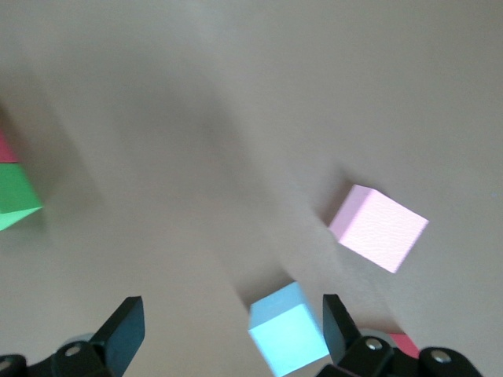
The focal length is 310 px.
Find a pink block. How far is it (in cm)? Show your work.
Pixel: (371, 224)
Opposite edges: (360, 255), (392, 200)
Apparent size = √((392 - 360)² + (255 - 200)²) = 64 px
Actual size ≈ 6.0 cm
Depth = focal length · actual size / apparent size = 310 · 6.0 / 64 = 29.1 cm
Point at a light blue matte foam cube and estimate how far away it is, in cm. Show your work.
Pixel: (285, 331)
Opposite edges: (257, 345), (314, 316)
Apparent size = √((314 - 257)² + (345 - 316)²) = 64 px
Actual size ≈ 6.5 cm
Depth = focal length · actual size / apparent size = 310 · 6.5 / 64 = 31.5 cm
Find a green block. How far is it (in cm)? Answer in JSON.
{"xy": [20, 202], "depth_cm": 33.5}
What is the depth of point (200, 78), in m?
0.340
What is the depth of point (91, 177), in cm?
35.4
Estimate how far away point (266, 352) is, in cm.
30.5
